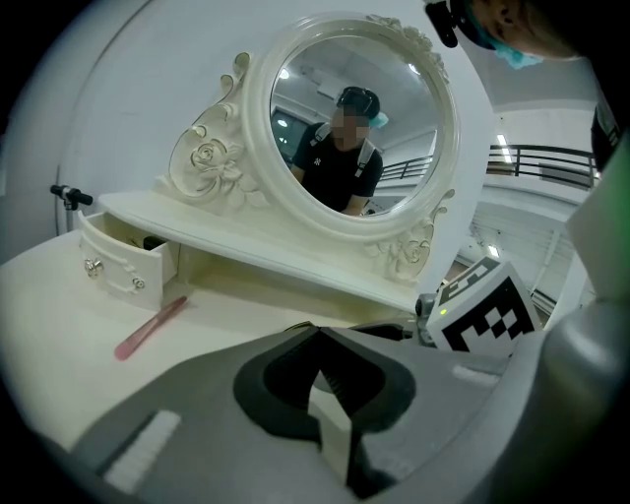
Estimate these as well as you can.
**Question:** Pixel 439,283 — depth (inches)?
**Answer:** Depth: 21.8 in.

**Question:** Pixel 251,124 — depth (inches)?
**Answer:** Depth: 7.6 in.

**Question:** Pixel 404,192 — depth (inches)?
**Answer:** Depth: 140.0 in.

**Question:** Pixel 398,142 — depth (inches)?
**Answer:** Depth: 132.9 in.

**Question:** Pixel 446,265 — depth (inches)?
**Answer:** Depth: 20.6 in.

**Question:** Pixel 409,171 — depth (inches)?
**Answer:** Depth: 134.5 in.

